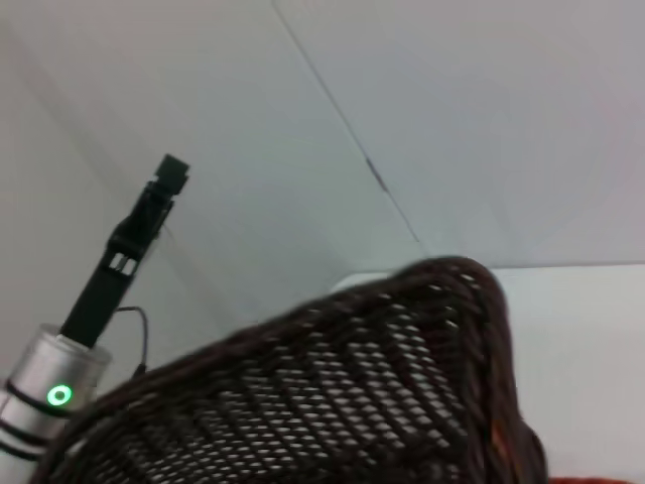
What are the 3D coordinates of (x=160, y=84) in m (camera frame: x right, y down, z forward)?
(-0.248, -0.235, 0.905)

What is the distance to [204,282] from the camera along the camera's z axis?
132.3 centimetres

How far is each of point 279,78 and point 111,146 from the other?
614mm

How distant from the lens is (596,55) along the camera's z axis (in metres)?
0.45

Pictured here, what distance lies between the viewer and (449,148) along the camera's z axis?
600 millimetres

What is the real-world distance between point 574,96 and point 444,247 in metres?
0.26

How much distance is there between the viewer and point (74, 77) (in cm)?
110.1

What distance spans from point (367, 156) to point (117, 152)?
685mm

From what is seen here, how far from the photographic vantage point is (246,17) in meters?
0.68

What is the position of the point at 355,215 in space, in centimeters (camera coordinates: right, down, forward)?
(3.3, -3.6, 78.2)

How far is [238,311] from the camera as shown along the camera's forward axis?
1309 mm

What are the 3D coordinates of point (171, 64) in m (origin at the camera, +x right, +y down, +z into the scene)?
(-0.217, -0.247, 0.848)

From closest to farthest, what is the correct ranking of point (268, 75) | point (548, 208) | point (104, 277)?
point (104, 277) → point (548, 208) → point (268, 75)

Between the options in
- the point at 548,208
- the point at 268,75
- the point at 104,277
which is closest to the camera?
the point at 104,277

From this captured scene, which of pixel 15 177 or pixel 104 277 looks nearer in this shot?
pixel 104 277

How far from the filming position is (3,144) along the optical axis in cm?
110.1

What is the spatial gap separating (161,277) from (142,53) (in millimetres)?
522

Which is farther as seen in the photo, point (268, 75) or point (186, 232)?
point (186, 232)

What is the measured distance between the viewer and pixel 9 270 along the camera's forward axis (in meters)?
1.10

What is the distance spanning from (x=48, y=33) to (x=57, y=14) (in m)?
0.08

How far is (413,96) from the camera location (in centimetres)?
58.8

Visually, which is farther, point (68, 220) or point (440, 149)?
point (68, 220)

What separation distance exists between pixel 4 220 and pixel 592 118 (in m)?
1.00
